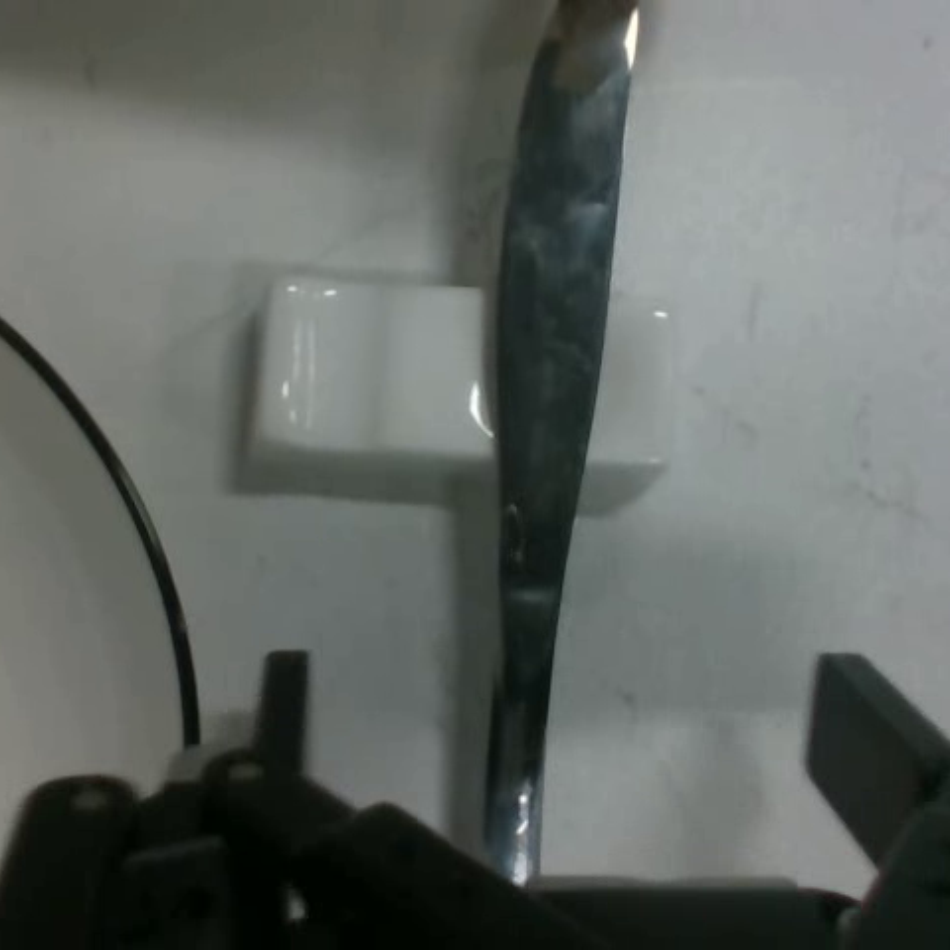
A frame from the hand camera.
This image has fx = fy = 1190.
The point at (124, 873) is 3.6 inches above the table.
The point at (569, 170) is 0.8 inches above the table.
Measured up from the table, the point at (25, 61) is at 0.0 inches.
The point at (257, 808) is 3.3 inches above the table.
